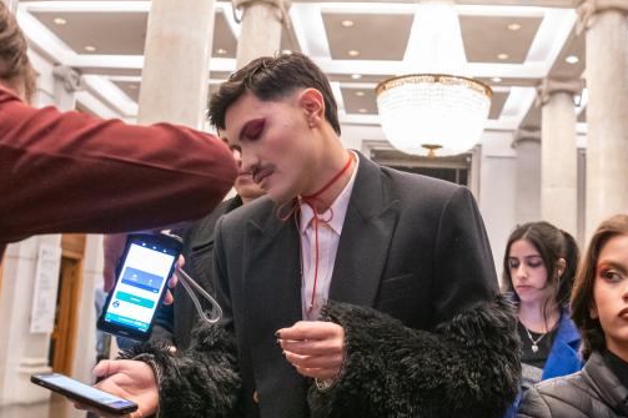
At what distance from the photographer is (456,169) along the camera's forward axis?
60.9 ft

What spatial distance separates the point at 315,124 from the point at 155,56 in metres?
4.66

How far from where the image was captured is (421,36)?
8.58 meters

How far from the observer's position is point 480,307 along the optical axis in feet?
5.39

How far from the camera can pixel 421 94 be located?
8413mm

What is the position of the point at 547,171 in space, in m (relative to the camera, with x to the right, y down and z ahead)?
(3.83, -0.62, 13.33)

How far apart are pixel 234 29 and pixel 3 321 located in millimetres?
5899

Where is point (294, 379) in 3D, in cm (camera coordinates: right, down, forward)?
(-4, 37, 174)

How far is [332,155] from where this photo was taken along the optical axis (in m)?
1.87

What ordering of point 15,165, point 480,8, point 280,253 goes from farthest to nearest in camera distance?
1. point 480,8
2. point 280,253
3. point 15,165

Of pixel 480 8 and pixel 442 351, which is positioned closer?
pixel 442 351

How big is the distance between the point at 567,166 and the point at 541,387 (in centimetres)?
1203

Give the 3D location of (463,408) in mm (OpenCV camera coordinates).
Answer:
(285, 381, 1552)

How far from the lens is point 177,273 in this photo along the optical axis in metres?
2.14

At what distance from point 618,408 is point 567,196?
11698 millimetres

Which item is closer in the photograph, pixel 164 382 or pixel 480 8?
pixel 164 382

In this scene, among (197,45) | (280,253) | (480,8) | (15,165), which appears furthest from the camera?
(480,8)

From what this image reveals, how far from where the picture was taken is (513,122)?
17343 millimetres

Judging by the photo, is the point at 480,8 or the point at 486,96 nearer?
the point at 486,96

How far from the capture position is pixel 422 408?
154cm

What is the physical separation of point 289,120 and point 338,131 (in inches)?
9.6

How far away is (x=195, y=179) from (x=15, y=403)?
1269cm

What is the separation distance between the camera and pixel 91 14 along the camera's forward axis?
39.3 feet
